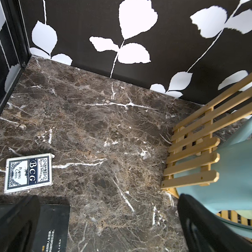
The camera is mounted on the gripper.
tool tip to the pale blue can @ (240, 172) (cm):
27.8
